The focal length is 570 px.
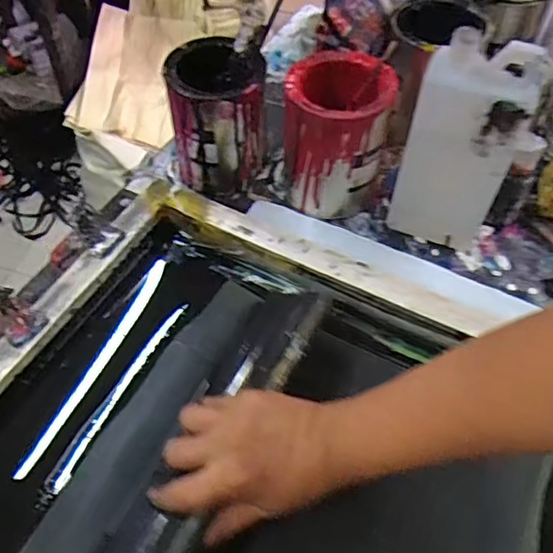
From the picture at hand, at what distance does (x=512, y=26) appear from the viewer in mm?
680

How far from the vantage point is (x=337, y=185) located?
60.7 centimetres

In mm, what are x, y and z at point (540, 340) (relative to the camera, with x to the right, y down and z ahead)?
(156, 38, 337)

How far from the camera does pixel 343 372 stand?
0.565m

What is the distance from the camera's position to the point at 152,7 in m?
1.719

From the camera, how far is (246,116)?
0.602 metres

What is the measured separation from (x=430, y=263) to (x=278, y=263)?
0.538 feet

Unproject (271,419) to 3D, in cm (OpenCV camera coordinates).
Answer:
(-0.4, 10.6, 42.2)

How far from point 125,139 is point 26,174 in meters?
0.478

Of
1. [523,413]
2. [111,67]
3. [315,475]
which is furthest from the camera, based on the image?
[111,67]

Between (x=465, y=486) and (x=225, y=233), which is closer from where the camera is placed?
(x=465, y=486)

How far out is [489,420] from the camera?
34.8 centimetres

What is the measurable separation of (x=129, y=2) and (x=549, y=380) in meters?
1.749

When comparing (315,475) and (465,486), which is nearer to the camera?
(315,475)

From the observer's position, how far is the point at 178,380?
21.09 inches

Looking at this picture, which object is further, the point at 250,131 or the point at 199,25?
the point at 199,25

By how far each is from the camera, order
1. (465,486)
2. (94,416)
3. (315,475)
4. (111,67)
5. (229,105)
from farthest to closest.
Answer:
1. (111,67)
2. (229,105)
3. (94,416)
4. (465,486)
5. (315,475)

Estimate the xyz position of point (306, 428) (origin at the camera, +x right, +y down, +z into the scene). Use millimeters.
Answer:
(22, 112, 417)

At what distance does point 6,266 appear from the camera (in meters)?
1.640

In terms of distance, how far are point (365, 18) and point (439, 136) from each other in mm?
207

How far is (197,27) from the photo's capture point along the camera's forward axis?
1710 mm

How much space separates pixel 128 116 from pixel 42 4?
1.204ft

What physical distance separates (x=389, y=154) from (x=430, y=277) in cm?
19.7
